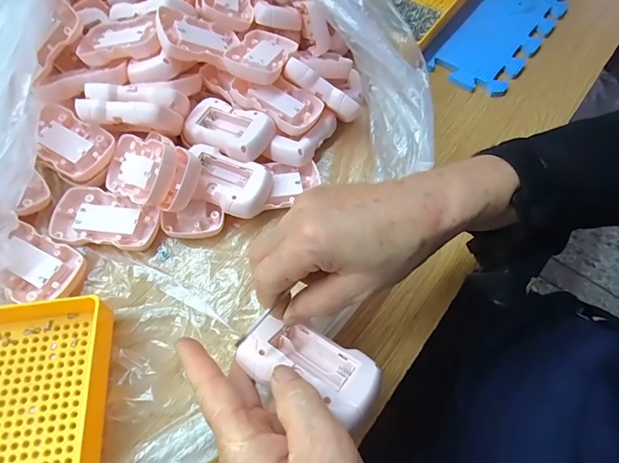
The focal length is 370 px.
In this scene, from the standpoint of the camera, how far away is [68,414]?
0.848ft

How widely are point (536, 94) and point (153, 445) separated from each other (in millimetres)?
546

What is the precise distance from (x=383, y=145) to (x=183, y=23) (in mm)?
230

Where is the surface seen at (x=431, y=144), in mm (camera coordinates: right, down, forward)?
(105, -76, 324)

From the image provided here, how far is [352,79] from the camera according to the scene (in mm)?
425

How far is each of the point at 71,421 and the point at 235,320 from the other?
12.8 cm

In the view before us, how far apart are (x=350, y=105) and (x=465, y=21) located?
11.11 inches

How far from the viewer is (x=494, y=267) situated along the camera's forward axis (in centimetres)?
26.6

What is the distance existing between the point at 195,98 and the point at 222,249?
18.4cm

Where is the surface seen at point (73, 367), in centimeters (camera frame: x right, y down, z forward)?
(-17.3, 10.0, 27.4)

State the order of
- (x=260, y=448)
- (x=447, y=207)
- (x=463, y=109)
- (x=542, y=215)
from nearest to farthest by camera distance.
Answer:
(x=260, y=448)
(x=447, y=207)
(x=542, y=215)
(x=463, y=109)

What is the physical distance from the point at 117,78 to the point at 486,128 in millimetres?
401

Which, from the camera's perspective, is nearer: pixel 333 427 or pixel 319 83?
pixel 333 427

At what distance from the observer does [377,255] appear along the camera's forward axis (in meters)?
0.199

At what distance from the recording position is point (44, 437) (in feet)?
0.824

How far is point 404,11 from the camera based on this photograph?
47.4cm

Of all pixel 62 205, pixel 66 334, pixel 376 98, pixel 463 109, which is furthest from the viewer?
pixel 463 109

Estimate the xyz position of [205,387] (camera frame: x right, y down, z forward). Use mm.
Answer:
(-55, 83, 198)

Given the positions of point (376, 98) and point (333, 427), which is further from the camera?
point (376, 98)

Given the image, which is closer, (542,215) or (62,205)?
(542,215)

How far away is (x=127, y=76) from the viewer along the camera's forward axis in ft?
1.225

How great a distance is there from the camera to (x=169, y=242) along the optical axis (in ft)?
1.104

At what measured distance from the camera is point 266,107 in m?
0.368
